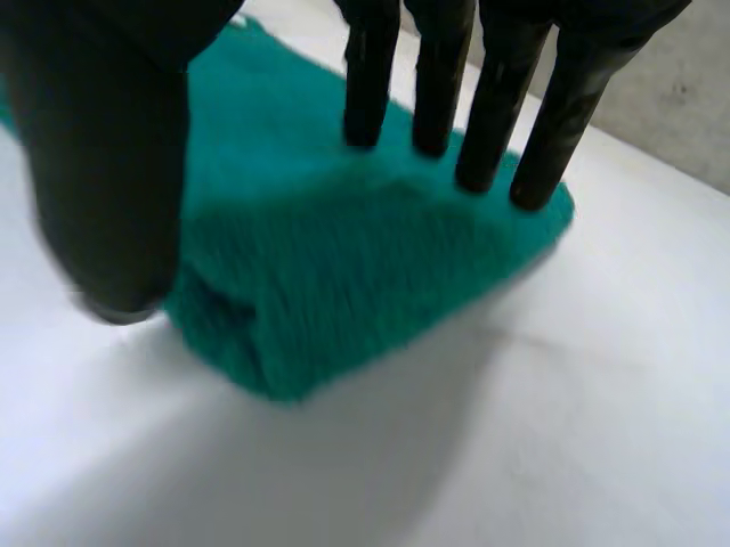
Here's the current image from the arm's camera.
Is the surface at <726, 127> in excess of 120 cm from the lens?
nope
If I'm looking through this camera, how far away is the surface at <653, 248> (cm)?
29.5 cm
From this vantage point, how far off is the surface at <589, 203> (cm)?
32.1 cm
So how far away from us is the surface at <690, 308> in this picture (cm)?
24.6 cm
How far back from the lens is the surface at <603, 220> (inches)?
11.9 in
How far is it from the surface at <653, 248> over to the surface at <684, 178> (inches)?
11.9 in
